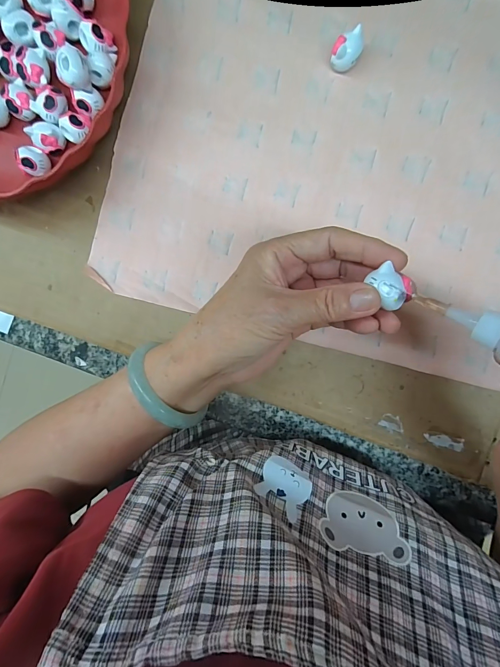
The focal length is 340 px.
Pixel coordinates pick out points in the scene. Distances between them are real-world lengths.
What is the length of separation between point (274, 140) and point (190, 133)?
6.8 cm

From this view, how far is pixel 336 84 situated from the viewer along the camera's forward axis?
0.871 ft

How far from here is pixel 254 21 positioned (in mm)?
267

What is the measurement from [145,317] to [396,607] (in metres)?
0.25

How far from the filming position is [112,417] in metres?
0.23

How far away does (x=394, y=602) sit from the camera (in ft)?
0.55

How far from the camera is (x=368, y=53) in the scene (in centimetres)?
26.3

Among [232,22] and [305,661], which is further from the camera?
[232,22]

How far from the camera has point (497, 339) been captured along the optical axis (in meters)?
0.15

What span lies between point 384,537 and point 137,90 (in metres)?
0.37

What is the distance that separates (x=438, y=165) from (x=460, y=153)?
0.02 metres

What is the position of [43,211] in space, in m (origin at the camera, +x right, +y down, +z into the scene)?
(-0.179, -0.105, 0.293)

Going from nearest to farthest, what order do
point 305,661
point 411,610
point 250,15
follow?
point 305,661
point 411,610
point 250,15

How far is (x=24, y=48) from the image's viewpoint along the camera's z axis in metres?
0.26

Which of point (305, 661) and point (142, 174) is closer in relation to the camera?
point (305, 661)

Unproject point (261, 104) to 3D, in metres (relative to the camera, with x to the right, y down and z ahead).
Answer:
(0.009, -0.183, 0.270)

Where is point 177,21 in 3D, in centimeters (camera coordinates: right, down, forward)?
(-5.9, -25.1, 27.3)

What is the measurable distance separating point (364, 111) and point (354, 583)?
1.043ft

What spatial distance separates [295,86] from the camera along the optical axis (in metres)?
0.27

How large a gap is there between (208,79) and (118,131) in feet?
0.28

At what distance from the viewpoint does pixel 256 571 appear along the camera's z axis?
0.15 meters

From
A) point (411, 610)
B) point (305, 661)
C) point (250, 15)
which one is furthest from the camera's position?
point (250, 15)

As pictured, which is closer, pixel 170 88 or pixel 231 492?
pixel 231 492
